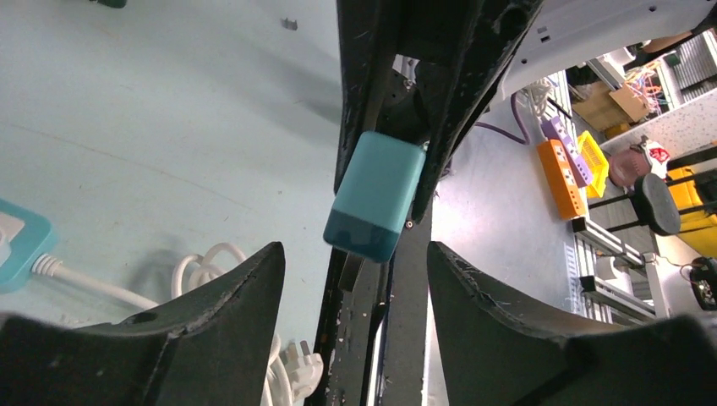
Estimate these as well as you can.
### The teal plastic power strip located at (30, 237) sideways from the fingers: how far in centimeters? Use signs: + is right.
-20.8

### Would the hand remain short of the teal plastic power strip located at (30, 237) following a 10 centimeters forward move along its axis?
No

